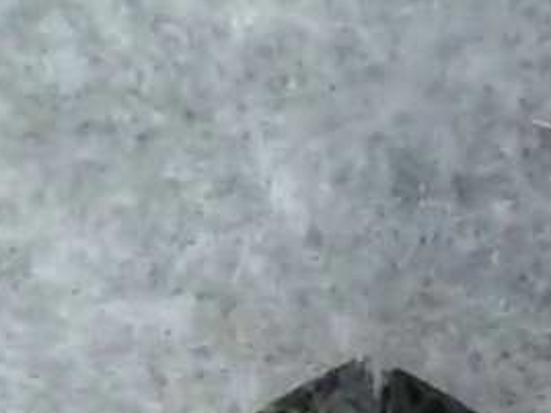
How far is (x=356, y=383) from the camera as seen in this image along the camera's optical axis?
0.411 ft

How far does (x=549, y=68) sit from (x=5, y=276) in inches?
3.17

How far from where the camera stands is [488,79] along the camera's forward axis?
126 mm

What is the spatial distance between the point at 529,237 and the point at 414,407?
1.16 inches

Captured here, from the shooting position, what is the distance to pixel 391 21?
12.6 cm

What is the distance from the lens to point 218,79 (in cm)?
12.9

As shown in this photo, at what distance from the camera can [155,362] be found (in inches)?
5.40

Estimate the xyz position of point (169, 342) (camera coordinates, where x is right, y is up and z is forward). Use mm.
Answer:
(-15, -19, 136)

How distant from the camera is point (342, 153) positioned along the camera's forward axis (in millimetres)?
129

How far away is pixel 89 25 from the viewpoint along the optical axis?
0.13 metres

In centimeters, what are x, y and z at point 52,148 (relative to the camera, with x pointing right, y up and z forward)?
(-3.0, 0.8, 13.2)

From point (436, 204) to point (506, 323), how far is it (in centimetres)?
2.0

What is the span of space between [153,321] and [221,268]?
0.01 meters

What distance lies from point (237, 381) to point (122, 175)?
1.32 inches

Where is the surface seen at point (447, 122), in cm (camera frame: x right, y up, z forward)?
(2.4, 1.2, 12.7)

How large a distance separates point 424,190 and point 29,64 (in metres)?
0.06

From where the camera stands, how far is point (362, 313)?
133mm

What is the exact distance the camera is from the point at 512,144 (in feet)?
0.42
